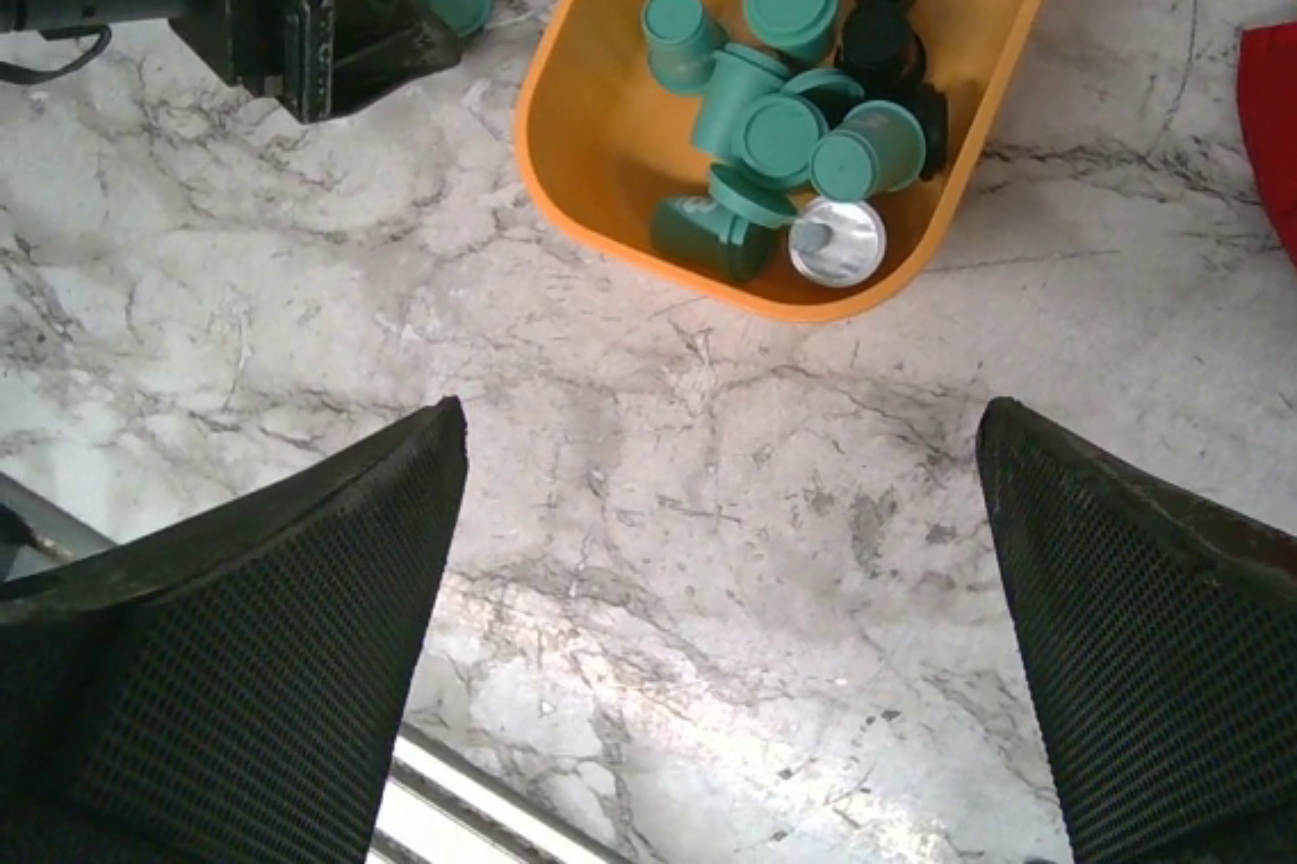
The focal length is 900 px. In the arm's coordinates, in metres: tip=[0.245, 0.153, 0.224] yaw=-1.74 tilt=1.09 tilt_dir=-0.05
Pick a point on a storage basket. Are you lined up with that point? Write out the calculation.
Storage basket: at (593, 147)
Where the gripper would land, going straight down: (840, 471)
Gap right in the image ≈ -0.097 m
Gap up in the image ≈ 0.134 m
Image right, in the arm's axes = (cos(yaw), sin(yaw)) = (cos(-1.74), sin(-1.74)) = (-0.168, -0.986)
Image up, in the arm's axes = (-sin(yaw), cos(yaw)) = (0.986, -0.168)
Move = gap right × image right + gap up × image up = -0.097 × (-0.168, -0.986) + 0.134 × (0.986, -0.168) = (0.148, 0.073) m
New position = tip + move = (0.245, 0.153) + (0.148, 0.073) = (0.393, 0.226) m
Distance to move = √(0.148² + 0.073²) = 0.165 m
Lined up (within 0.02 m)? 0.165 ≥ 0.02, so no
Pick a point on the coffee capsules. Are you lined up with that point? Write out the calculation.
Coffee capsules: at (787, 112)
Where the gripper would land, going straight down: (840, 471)
Gap right in the image ≈ -0.011 m
Gap up in the image ≈ 0.127 m
Image right, in the arm's axes = (cos(yaw), sin(yaw)) = (cos(-1.74), sin(-1.74)) = (-0.168, -0.986)
Image up, in the arm's axes = (-sin(yaw), cos(yaw)) = (0.986, -0.168)
Move = gap right × image right + gap up × image up = -0.011 × (-0.168, -0.986) + 0.127 × (0.986, -0.168) = (0.127, -0.010) m
New position = tip + move = (0.245, 0.153) + (0.127, -0.010) = (0.372, 0.143) m
Distance to move = √(0.127² + (-0.010)²) = 0.127 m
Lined up (within 0.02 m)? 0.127 ≥ 0.02, so no
